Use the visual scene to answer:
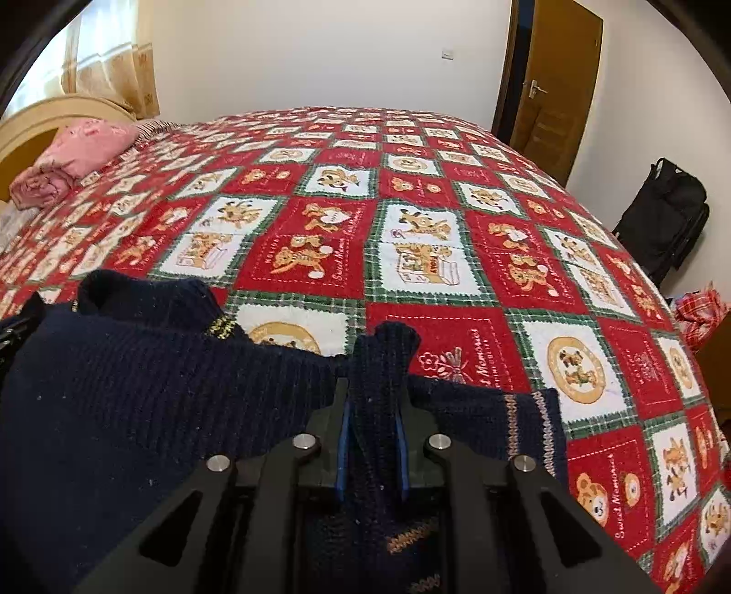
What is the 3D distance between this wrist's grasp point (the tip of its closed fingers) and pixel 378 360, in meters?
0.02

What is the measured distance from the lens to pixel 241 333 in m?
0.13

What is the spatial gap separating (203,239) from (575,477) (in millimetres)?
335

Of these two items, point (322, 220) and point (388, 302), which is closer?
point (388, 302)

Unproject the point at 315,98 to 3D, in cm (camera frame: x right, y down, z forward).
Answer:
(-36.4, -148.1, 148.8)

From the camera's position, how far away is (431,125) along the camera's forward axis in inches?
24.31

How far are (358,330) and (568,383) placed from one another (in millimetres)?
140

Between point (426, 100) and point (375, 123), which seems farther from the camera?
point (426, 100)

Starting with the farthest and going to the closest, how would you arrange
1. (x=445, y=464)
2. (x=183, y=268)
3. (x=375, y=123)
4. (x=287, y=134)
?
(x=375, y=123) > (x=287, y=134) > (x=183, y=268) > (x=445, y=464)

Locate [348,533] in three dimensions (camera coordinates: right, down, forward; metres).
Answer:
(-0.007, 0.074, 0.074)

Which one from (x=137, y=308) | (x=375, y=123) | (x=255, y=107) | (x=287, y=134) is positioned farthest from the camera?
(x=255, y=107)

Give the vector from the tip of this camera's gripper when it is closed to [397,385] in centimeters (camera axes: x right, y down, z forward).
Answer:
(1.0, -0.9, -2.3)

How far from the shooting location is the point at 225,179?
317 mm

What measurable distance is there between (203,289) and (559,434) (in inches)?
7.68

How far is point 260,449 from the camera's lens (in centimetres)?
9.3

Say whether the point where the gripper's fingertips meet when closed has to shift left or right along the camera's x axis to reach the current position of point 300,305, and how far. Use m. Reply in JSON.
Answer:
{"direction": "left", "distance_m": 0.044}

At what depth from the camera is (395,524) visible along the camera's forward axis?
7.7 cm

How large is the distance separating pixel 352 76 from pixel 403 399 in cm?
210.4

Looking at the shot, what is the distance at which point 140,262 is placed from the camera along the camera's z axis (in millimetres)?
202

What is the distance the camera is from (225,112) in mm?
1411

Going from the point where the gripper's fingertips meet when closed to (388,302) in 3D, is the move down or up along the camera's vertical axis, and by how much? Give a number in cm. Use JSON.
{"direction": "up", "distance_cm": 4.4}

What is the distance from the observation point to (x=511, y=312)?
181 mm

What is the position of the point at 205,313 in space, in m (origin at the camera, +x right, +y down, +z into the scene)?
(-0.084, -0.001, 0.128)

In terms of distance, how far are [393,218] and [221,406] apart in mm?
224

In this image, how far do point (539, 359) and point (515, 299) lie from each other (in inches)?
2.15

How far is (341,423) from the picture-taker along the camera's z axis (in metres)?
0.08

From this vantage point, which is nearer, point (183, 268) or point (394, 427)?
point (394, 427)
